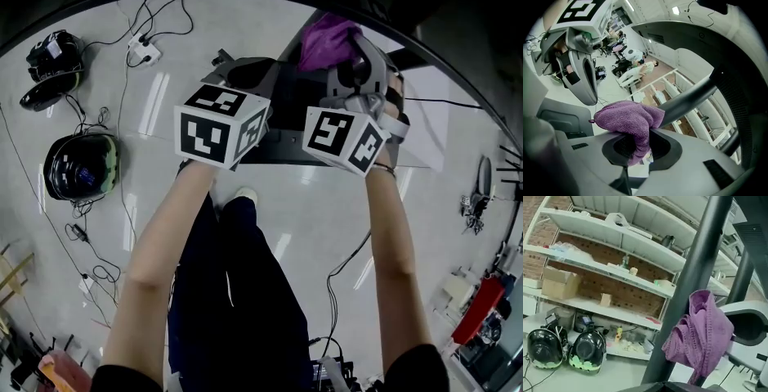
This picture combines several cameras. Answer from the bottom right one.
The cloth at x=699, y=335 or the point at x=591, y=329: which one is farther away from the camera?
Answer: The point at x=591, y=329.
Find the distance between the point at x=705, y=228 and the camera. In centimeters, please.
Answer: About 18.5 centimeters.
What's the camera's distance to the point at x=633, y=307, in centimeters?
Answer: About 190.3 centimeters.
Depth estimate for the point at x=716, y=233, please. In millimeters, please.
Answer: About 179 millimeters.
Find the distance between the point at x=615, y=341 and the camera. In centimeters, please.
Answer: About 139.6 centimeters.
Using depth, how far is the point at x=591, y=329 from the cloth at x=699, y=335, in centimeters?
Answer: About 113.6 centimeters.
